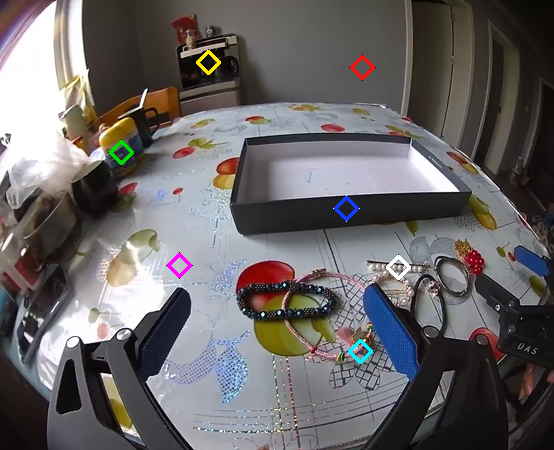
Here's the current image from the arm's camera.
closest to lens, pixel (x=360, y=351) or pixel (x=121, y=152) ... pixel (x=360, y=351)
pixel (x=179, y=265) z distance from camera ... 0.19 meters
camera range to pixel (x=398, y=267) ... 0.17 meters
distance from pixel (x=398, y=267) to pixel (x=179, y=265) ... 0.21 meters
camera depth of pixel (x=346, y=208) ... 0.20 meters
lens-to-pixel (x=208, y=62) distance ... 1.00 meters
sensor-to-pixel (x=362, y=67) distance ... 1.13 meters
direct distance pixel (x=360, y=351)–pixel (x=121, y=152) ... 0.49 meters
